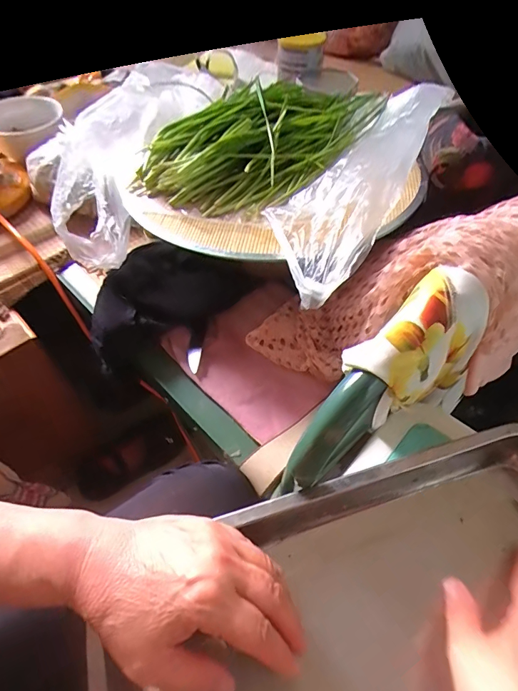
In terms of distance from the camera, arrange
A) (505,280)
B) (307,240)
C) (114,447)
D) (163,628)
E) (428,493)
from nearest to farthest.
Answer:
(163,628), (505,280), (428,493), (307,240), (114,447)

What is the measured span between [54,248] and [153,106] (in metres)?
0.251

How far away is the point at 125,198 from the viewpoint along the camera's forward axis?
1.582 feet

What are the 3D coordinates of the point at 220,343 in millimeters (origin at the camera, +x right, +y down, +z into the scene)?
(-49, -3, 509)

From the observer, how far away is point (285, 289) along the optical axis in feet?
1.673

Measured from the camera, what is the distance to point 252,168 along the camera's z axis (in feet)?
1.471

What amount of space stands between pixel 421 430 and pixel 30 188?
0.648 meters

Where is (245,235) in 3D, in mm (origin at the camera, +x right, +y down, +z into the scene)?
(-14, -114, 418)

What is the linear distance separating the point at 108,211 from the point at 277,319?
27.0 centimetres

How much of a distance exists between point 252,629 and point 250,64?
43.82 inches

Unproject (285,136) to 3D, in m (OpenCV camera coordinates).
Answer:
(0.032, -0.249, 0.479)

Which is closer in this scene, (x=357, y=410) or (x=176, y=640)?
(x=176, y=640)

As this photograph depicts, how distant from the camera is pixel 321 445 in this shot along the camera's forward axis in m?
0.295

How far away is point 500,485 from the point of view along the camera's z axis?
0.358 m

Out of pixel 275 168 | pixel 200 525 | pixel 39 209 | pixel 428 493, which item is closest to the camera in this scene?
pixel 200 525

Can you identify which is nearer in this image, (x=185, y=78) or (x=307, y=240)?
(x=307, y=240)

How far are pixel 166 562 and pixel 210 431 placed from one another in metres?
0.204

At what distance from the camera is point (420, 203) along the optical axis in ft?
1.407

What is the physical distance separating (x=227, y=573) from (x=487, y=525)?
0.748ft

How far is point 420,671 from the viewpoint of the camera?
1.024 ft

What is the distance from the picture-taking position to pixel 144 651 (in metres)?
0.226

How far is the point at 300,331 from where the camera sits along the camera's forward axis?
1.541 feet
